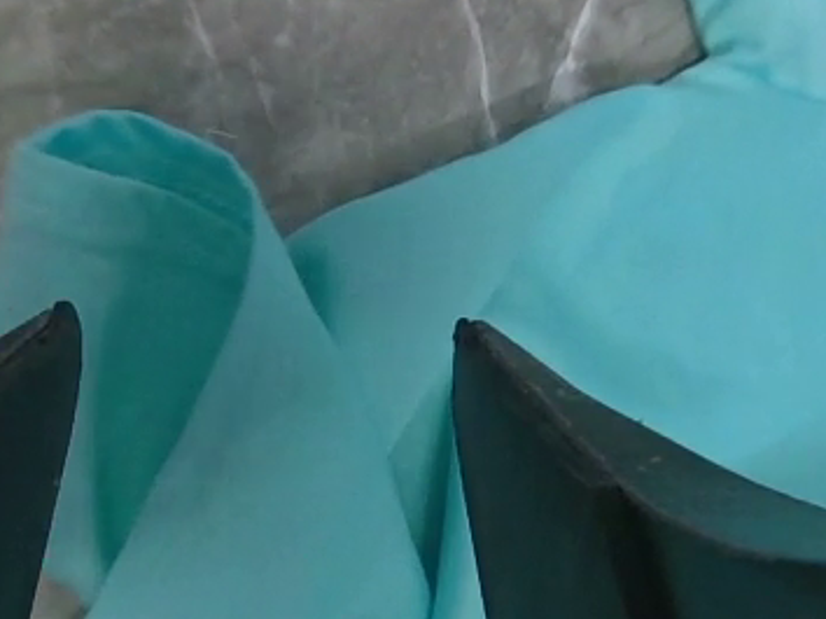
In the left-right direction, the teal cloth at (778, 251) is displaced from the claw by 0.157 m to the right.
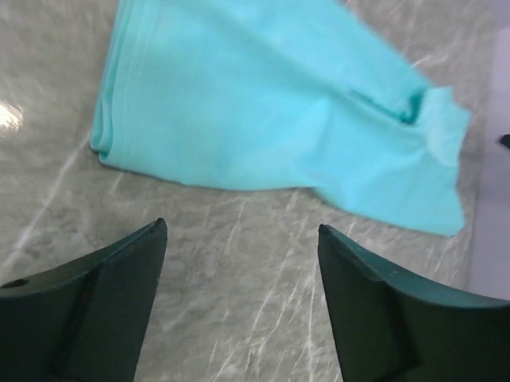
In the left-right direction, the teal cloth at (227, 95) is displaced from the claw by 0.017 m to the left.
